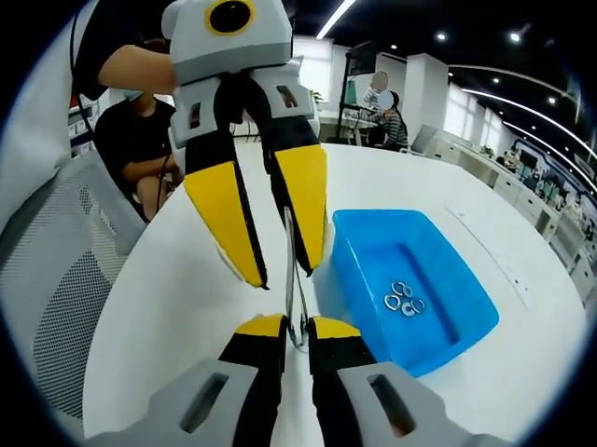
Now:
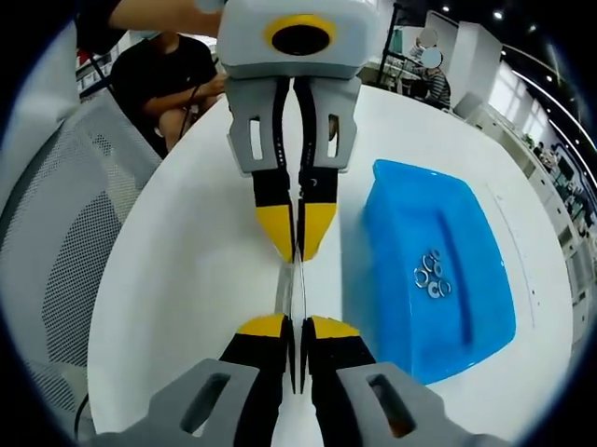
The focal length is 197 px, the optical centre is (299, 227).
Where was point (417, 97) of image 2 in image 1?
[375, 144]
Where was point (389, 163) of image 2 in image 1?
[346, 212]
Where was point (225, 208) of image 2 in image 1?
[208, 267]
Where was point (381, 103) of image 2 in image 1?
[339, 158]
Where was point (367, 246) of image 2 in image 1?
[338, 285]
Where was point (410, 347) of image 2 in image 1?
[389, 353]
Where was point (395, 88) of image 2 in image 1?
[354, 140]
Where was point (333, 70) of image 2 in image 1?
moved
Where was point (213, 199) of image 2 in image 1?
[197, 260]
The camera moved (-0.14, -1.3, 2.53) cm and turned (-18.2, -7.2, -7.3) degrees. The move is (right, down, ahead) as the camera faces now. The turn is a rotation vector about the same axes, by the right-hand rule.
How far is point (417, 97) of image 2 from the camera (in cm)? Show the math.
Same point in image 1: (375, 144)
Lens distortion: too large to triangulate
Depth ≈ 148.9 cm
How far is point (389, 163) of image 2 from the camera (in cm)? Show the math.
Same point in image 1: (346, 212)
Lens distortion: too large to triangulate
Depth ≈ 14.8 cm
